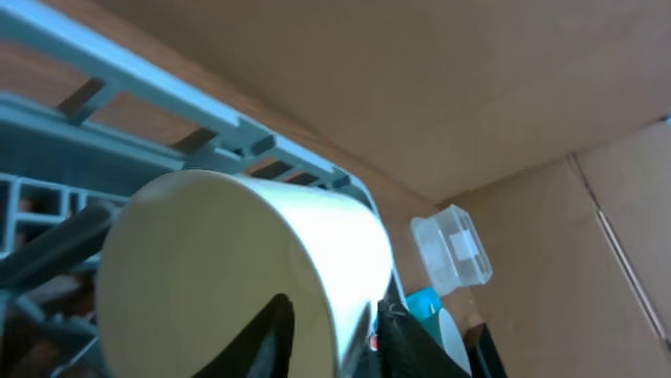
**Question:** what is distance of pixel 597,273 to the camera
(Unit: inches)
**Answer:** That's 40.8 inches.

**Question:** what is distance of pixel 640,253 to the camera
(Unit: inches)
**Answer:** That's 39.1 inches.

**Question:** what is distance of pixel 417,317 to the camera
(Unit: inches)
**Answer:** That's 22.8 inches.

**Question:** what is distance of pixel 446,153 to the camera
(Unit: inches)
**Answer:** That's 30.6 inches.

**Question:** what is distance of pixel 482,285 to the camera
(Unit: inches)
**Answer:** That's 47.0 inches.

